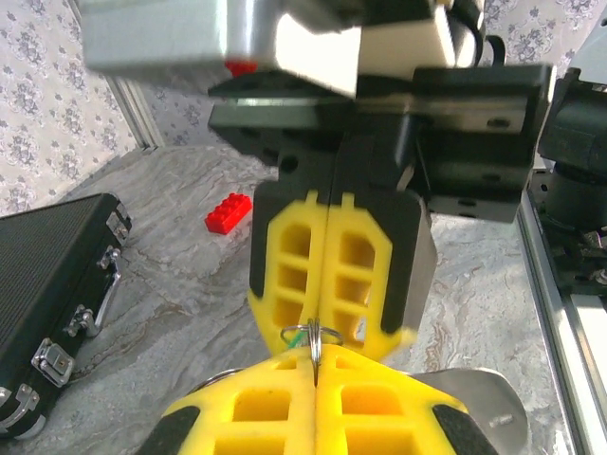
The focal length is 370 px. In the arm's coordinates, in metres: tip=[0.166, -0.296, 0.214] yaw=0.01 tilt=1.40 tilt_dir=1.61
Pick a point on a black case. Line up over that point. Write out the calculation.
Black case: pixel (47, 275)
Where the gripper would land: (313, 368)
Offset right in the image ≈ -0.289 m
Offset up in the image ≈ 0.213 m
Image right, in the arm's axes = (cos(yaw), sin(yaw)) = (cos(0.01), sin(0.01)) = (1.000, 0.010)
Image up, in the arm's axes = (-sin(yaw), cos(yaw)) = (-0.010, 1.000)
Move = offset right × image right + offset up × image up = -0.289 × (1.000, 0.010) + 0.213 × (-0.010, 1.000) = (-0.291, 0.210) m
Target = tip + move = (0.166, -0.296) + (-0.291, 0.210) = (-0.125, -0.086) m
Distance to move = √((-0.291)² + 0.210²) = 0.359 m
Lined up already (within 0.02 m)? 0.359 ≥ 0.02, so no
